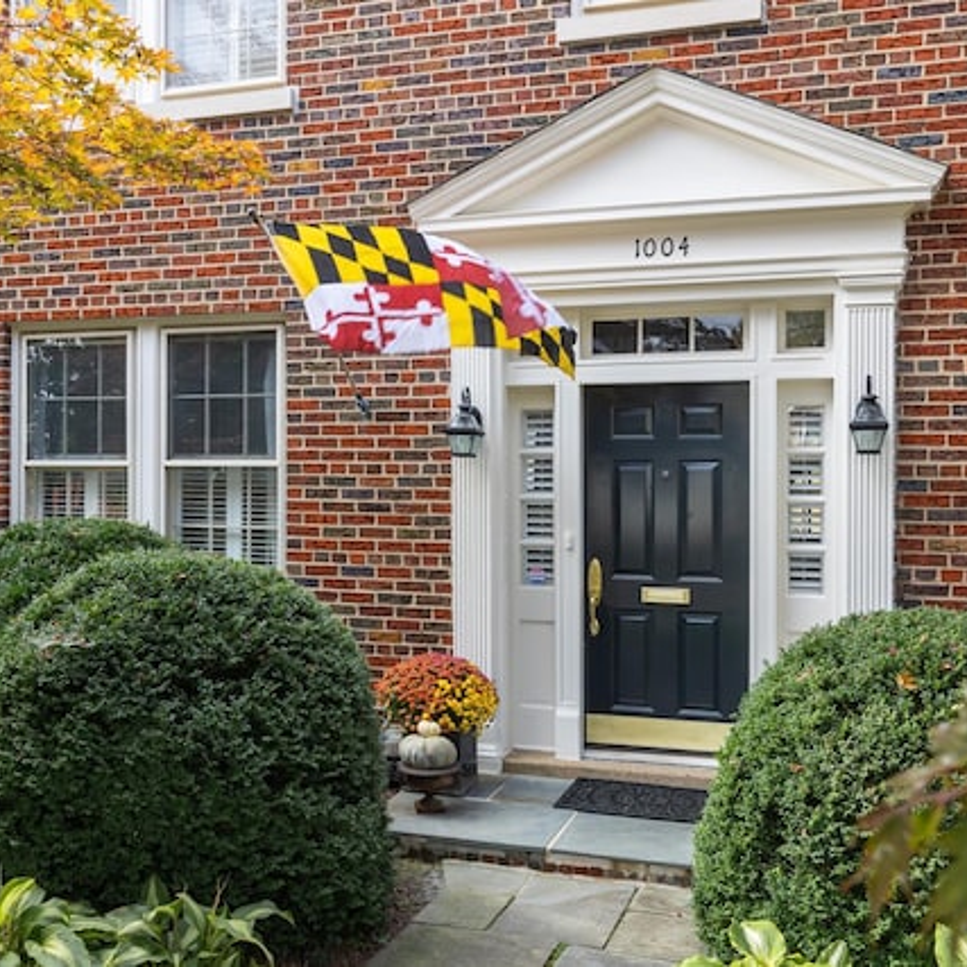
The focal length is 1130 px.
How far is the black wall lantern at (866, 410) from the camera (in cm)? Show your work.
Edges: (865, 378), (884, 444)
Real size ≈ 33.9 cm
Size in pixels = √((884 - 865)² + (444 - 378)²) = 69 px
Depth = focal length · real size / size in pixels = 1130 · 33.9 / 69 = 555.2 cm
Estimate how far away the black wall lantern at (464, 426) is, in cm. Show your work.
Edges: (460, 394), (478, 453)
Real size ≈ 35.0 cm
Size in pixels = √((478 - 460)² + (453 - 394)²) = 62 px
Depth = focal length · real size / size in pixels = 1130 · 35.0 / 62 = 637.9 cm
